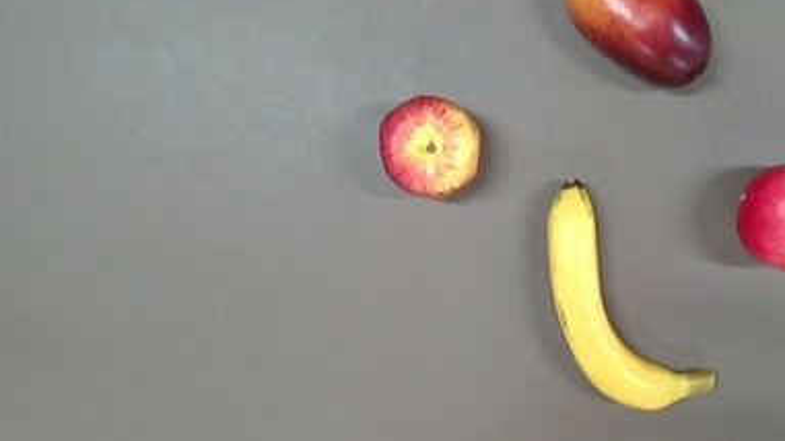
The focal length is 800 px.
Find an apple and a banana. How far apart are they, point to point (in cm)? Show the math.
Apple: at (431, 141), depth ≈ 54.9 cm
Banana: at (637, 382), depth ≈ 59.8 cm
Gap in the image plane ≈ 22.6 cm
Depth gap = 59.8 − 54.9 = 4.9 cm
Total distance = √(gap in the image plane² + depth gap²) = √(22.6² + 4.9²) = 23.1 cm
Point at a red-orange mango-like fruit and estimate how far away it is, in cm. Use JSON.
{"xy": [631, 11], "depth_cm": 53.6}
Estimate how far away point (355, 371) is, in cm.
64.5
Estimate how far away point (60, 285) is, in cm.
64.4
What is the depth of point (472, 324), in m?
0.634
